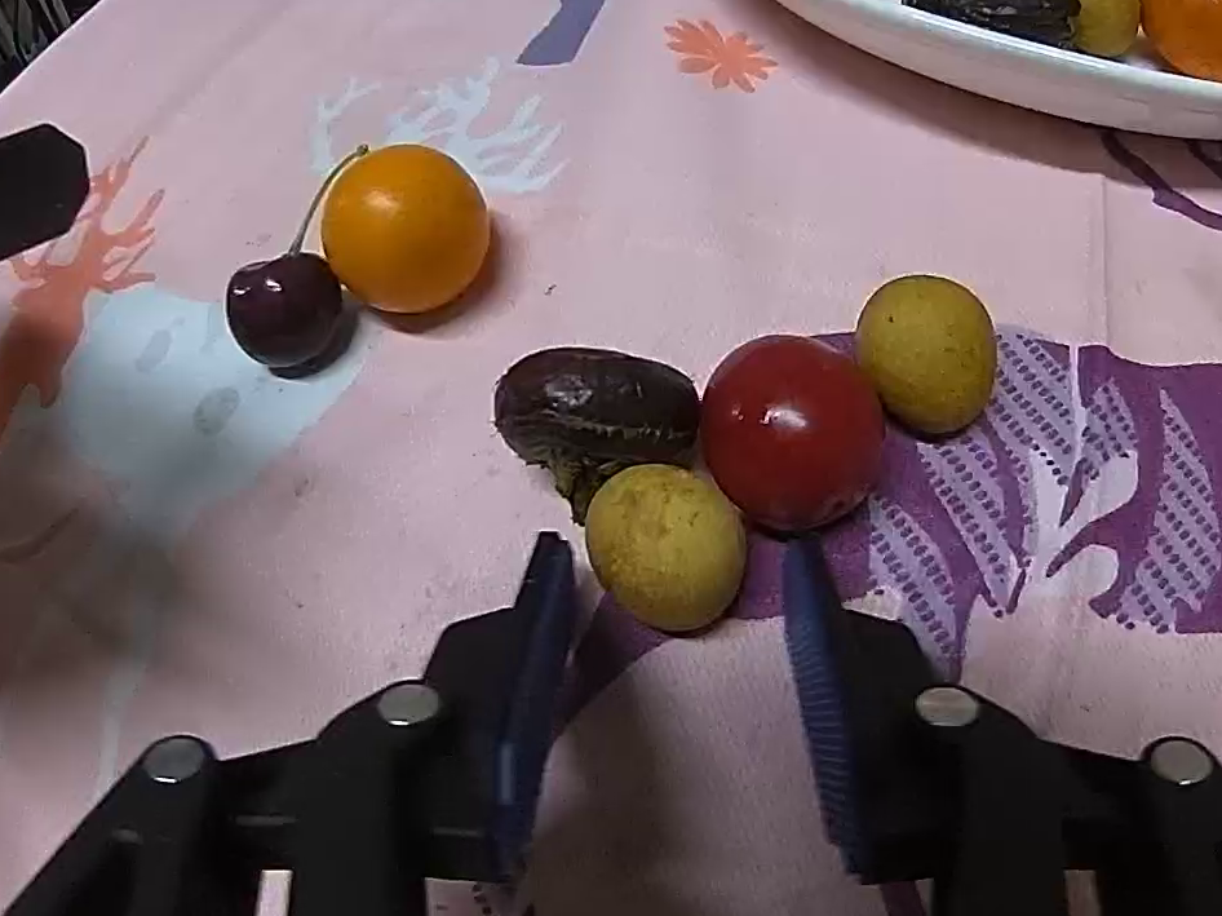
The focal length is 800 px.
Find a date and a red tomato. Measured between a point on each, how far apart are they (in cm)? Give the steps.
Date: at (594, 410), depth ≈ 12.3 cm
Red tomato: at (791, 429), depth ≈ 11.9 cm
Difference in the image plane ≈ 3.0 cm
Depth difference = 12.3 − 11.9 = 0.4 cm
Total distance = √(difference in the image plane² + depth difference²) = √(3.0² + 0.4²) = 3.0 cm
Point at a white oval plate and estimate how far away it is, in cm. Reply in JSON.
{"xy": [1049, 84], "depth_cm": 15.6}
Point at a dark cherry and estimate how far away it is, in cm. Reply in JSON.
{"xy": [288, 310], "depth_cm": 15.7}
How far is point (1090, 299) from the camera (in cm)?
15.1
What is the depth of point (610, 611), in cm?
12.9
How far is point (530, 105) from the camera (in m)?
0.22
